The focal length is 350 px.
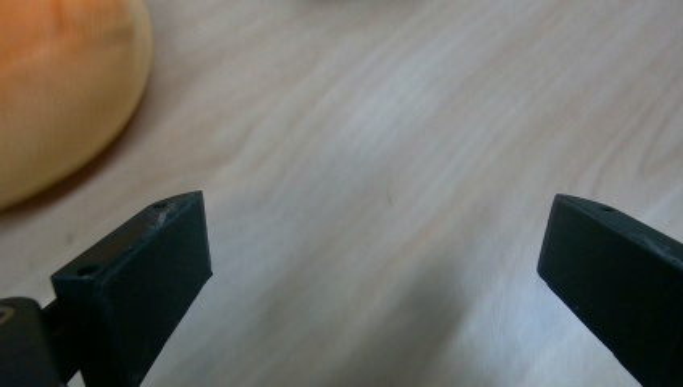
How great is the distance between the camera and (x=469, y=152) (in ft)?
0.48

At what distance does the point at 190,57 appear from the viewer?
6.59 inches

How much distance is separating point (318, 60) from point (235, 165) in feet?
0.21

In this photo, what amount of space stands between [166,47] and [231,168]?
3.05 inches

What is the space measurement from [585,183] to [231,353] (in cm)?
15.0

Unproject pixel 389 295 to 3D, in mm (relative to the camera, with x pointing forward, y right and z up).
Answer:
(124, 17, -36)

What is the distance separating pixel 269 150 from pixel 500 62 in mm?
116

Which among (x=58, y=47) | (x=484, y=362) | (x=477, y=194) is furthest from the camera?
(x=58, y=47)

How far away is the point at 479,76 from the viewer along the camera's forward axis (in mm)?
161

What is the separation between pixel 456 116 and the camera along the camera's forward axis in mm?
153

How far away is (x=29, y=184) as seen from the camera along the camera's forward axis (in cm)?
13.9

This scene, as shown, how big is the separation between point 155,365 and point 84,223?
0.206ft

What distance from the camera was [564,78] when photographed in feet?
0.53

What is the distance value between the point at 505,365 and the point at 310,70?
142 millimetres

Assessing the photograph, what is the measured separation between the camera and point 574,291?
0.08 meters

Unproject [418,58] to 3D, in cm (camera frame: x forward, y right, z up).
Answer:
(16.6, 3.6, 6.4)

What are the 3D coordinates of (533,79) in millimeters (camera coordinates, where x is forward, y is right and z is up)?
(161, 89, 53)

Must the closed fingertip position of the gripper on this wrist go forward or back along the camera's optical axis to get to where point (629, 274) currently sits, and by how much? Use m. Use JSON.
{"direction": "back", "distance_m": 0.047}

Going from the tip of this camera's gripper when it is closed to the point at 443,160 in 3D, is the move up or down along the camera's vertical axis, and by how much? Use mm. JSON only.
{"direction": "up", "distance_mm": 21}

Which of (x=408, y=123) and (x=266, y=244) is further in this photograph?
(x=408, y=123)

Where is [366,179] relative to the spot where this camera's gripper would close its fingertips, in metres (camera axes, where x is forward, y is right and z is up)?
(0.028, 0.000, 0.013)

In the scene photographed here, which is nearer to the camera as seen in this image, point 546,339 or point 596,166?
point 546,339

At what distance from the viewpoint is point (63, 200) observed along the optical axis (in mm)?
139

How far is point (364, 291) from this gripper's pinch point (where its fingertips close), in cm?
2.9

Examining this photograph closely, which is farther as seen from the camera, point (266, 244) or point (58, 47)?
point (58, 47)

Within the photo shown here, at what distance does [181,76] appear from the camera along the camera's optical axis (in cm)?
16.3

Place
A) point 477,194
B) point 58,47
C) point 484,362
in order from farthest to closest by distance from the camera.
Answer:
point 58,47, point 477,194, point 484,362
